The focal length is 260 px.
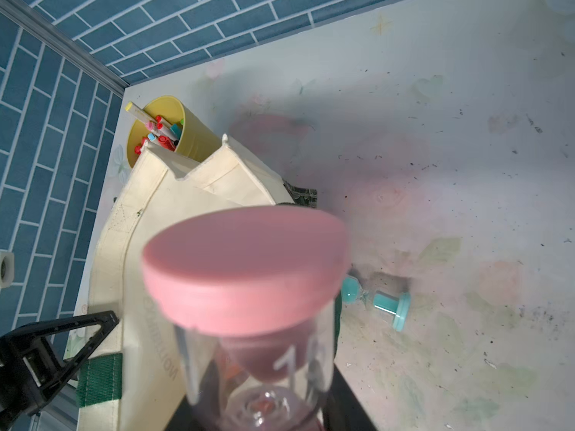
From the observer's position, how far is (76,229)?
1.986 feet

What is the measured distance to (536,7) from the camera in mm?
375

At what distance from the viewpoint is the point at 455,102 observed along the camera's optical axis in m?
0.380

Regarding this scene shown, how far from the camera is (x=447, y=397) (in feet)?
1.006

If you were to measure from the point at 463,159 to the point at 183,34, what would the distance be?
575 mm

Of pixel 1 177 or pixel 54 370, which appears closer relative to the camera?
pixel 54 370

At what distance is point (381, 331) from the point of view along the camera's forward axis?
341 millimetres

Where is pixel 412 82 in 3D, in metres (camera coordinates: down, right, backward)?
(-0.182, 0.181, -0.406)

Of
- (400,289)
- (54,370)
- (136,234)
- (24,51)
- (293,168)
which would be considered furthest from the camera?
(24,51)

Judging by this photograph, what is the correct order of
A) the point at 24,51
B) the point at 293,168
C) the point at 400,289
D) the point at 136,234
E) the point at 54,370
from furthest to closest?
the point at 24,51 → the point at 293,168 → the point at 400,289 → the point at 136,234 → the point at 54,370

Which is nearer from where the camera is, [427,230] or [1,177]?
[427,230]

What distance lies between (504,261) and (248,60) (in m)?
0.525

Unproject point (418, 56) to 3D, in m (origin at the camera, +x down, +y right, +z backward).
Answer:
(-0.221, 0.192, -0.414)

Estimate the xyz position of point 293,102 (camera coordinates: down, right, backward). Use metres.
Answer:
(-0.189, 0.009, -0.472)

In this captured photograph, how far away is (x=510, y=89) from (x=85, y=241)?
0.884m

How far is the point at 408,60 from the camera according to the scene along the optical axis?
0.417 metres

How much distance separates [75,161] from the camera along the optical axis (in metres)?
0.604

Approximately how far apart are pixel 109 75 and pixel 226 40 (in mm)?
366

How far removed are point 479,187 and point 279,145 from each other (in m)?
0.287

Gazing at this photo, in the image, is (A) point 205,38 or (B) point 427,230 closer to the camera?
(B) point 427,230

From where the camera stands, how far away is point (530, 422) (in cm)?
28.3

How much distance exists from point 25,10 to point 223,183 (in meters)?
0.657

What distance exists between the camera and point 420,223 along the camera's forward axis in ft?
1.171
